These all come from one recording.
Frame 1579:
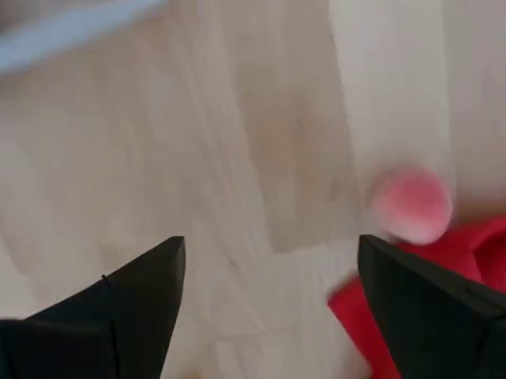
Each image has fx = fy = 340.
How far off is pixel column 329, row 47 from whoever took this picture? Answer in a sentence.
The camera sees pixel column 329, row 47 at a depth of 15.8 cm.

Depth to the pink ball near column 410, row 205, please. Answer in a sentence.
The distance from the camera to the pink ball near column 410, row 205 is 15.3 cm.

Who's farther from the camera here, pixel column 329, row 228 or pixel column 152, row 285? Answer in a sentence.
Of pixel column 329, row 228 and pixel column 152, row 285, the more distant from the viewpoint is pixel column 329, row 228.

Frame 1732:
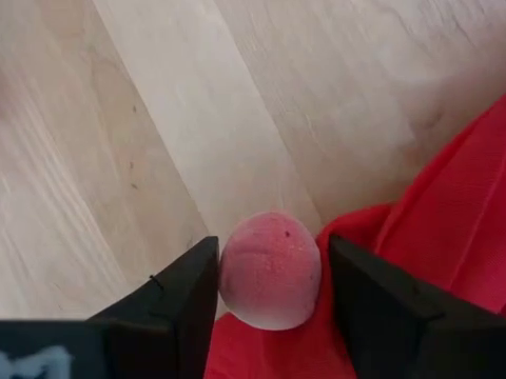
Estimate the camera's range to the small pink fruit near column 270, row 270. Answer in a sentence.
From the viewpoint of this photo, the small pink fruit near column 270, row 270 is 9.6 cm away.

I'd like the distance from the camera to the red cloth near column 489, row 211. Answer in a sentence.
Looking through the camera, the red cloth near column 489, row 211 is about 12.0 cm away.

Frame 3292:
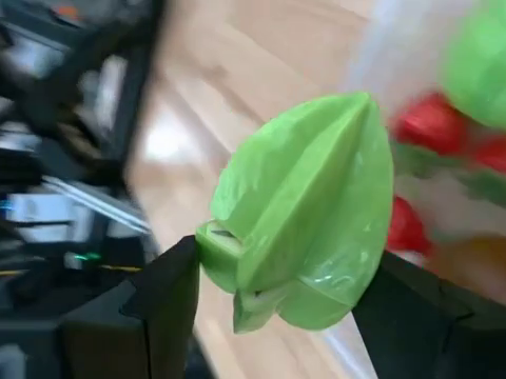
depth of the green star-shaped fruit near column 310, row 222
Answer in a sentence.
The z-distance from the camera to the green star-shaped fruit near column 310, row 222 is 8.0 cm.

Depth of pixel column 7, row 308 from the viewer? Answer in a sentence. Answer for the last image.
The distance between the lens and pixel column 7, row 308 is 51.5 cm.

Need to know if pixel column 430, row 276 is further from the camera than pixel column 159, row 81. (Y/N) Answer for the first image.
N

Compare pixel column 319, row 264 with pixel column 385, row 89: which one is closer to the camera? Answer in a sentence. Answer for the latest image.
In the depth comparison of pixel column 319, row 264 and pixel column 385, row 89, the closer one is pixel column 319, row 264.

